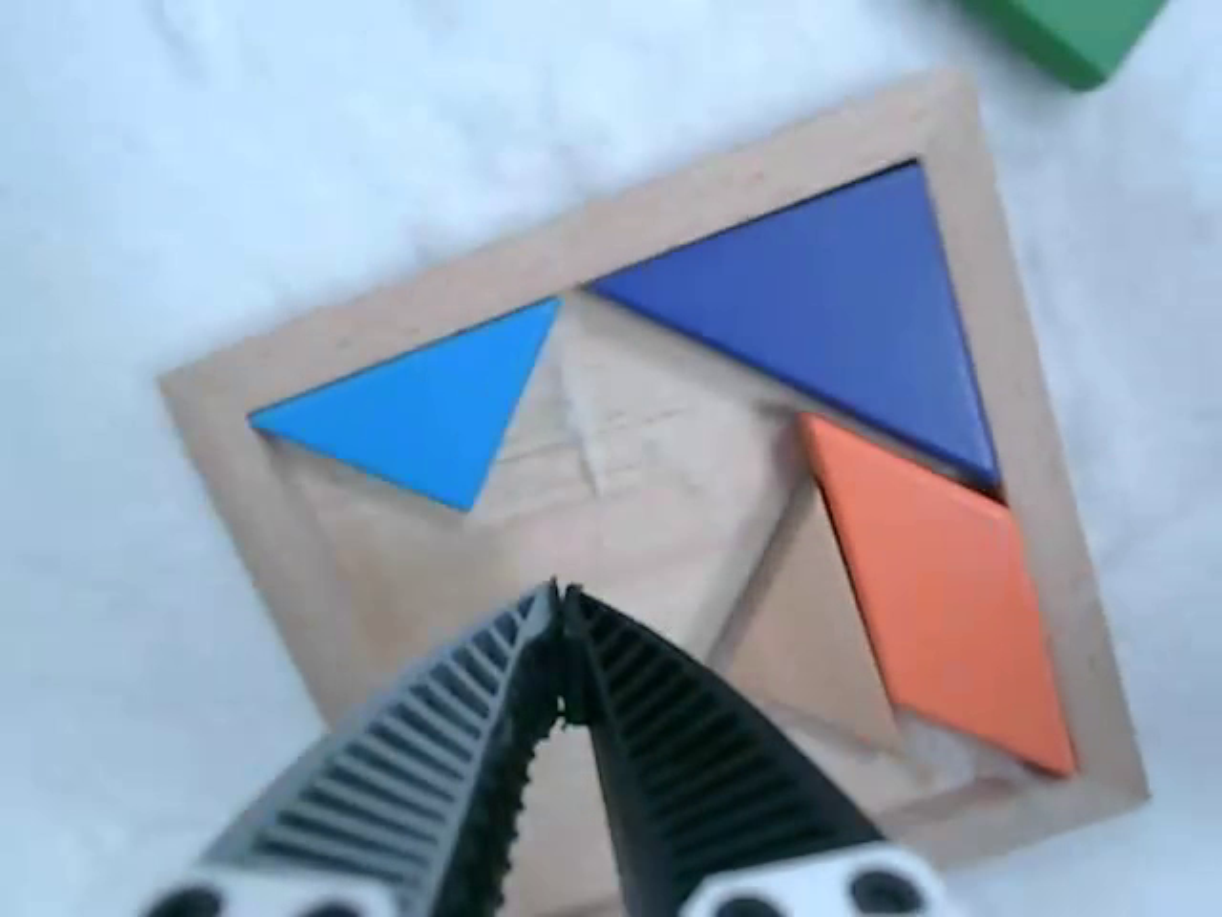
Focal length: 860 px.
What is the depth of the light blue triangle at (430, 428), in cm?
12.6
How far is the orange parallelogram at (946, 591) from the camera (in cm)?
12.6
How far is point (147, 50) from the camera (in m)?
0.12
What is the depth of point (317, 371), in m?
0.12
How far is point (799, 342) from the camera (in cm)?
12.4
